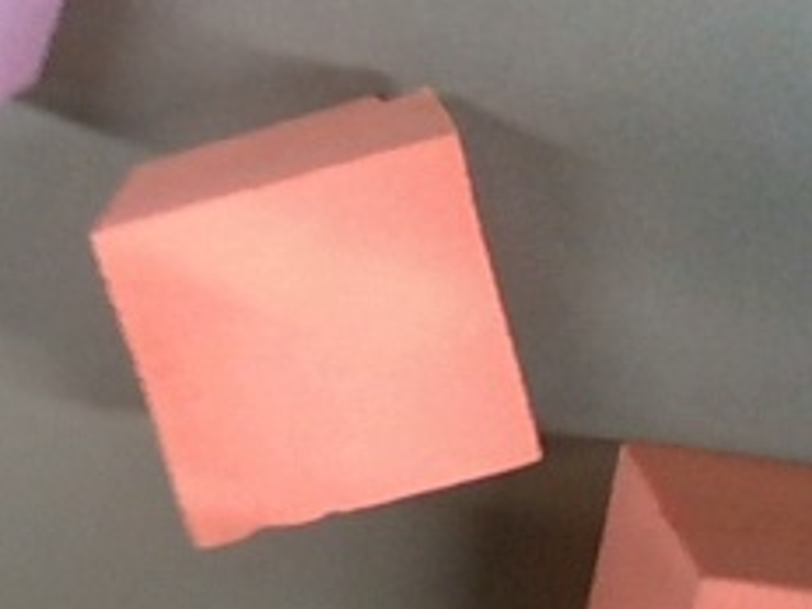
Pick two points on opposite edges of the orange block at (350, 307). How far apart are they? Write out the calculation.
Physical size ≈ 6.1 cm
Edge pixels: (138, 366), (489, 269)
Size in the image = sqrt((489 - 138)^2 + (366 - 269)^2) = 364 px
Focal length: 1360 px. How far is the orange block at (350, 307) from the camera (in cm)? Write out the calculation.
Depth = focal length * physical size / size in the image = 1360 * 6.1 / 364 = 22.8 cm
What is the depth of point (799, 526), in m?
0.259
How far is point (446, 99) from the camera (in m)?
0.274
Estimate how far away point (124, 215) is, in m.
0.231
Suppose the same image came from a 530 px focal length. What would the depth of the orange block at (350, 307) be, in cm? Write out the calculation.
Depth = focal length * physical size / size in the image = 530 * 6.1 / 364 = 8.9 cm
